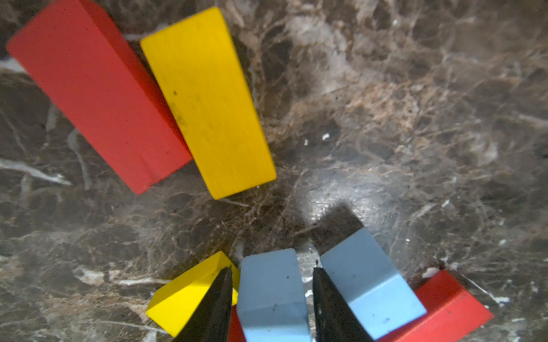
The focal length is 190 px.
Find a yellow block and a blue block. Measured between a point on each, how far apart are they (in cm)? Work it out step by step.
Yellow block: pixel (191, 55), depth ≈ 6.4 cm
Blue block: pixel (383, 302), depth ≈ 7.9 cm
Offset in the image plane ≈ 11.4 cm
Depth offset = 7.9 - 6.4 = 1.5 cm
Straight-line distance = √(offset in the image plane² + depth offset²) = √(11.4² + 1.5²) = 11.5 cm
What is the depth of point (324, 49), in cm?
7.7
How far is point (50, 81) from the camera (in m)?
0.065
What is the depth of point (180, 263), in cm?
10.8
